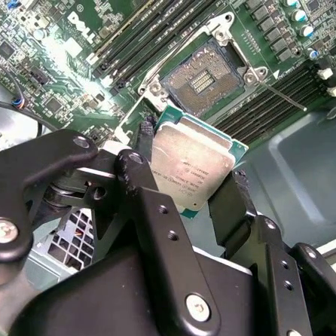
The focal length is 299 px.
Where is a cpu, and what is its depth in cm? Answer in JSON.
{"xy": [191, 170], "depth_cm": 14.9}
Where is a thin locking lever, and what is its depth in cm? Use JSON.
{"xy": [281, 94], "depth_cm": 27.6}
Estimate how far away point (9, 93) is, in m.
0.280
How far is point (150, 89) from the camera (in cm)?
26.8
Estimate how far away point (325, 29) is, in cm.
24.8
